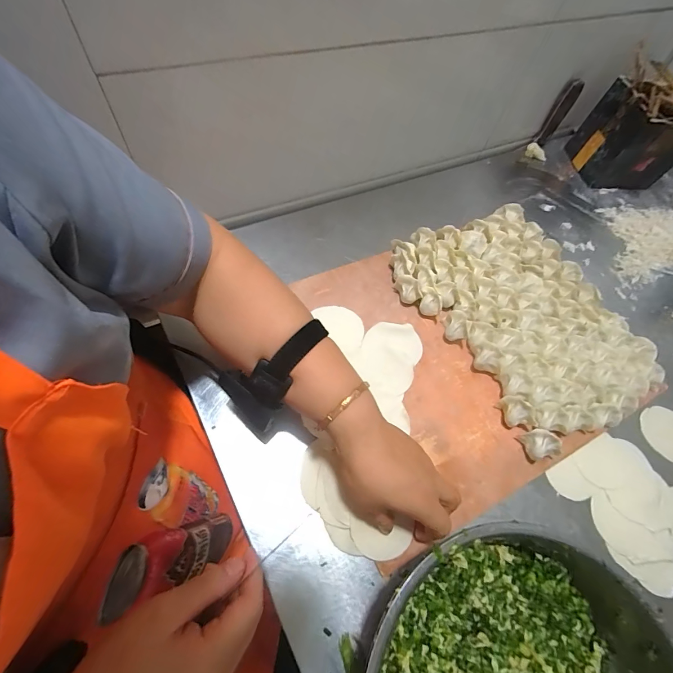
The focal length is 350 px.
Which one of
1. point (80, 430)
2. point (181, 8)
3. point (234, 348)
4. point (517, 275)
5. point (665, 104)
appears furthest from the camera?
point (665, 104)

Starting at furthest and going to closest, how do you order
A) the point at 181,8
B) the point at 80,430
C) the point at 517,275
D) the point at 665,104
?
the point at 665,104, the point at 517,275, the point at 181,8, the point at 80,430

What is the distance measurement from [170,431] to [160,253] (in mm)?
201

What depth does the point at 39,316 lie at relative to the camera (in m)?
0.172

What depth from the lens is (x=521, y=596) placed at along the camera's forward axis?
31.4 cm

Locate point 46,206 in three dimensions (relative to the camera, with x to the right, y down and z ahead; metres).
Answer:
(-0.145, -0.065, 0.177)

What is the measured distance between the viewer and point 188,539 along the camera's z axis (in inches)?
14.02

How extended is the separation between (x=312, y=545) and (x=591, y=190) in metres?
0.795

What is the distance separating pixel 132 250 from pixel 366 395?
0.691ft

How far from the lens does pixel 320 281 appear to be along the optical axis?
0.487 meters

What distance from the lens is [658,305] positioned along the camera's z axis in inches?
22.07

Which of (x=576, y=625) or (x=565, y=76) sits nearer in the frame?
(x=576, y=625)

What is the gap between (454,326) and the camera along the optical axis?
0.450 meters

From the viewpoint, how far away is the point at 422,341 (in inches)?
18.28

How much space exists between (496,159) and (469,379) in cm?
49.4

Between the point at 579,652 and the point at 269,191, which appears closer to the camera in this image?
the point at 579,652

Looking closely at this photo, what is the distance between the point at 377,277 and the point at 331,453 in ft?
0.829

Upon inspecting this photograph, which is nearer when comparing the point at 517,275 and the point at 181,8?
the point at 181,8

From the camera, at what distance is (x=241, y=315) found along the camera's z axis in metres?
0.295

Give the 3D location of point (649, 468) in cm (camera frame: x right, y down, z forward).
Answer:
(40.0, 16.9, 43.2)

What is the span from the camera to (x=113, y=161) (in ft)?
0.739

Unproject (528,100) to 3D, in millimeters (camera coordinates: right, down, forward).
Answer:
(340, -417, 612)

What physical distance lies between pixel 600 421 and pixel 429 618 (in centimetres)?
30.3
